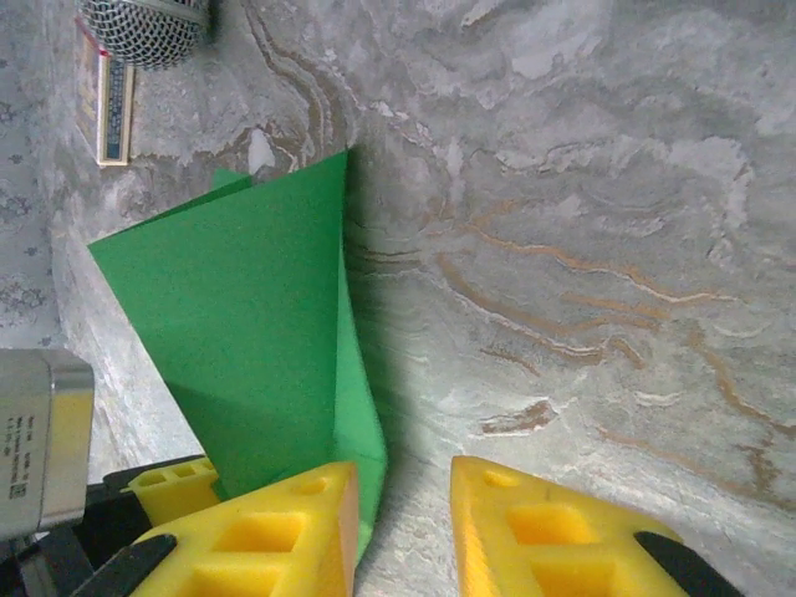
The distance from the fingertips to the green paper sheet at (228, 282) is 79mm.
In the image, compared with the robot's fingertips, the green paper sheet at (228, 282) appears higher.
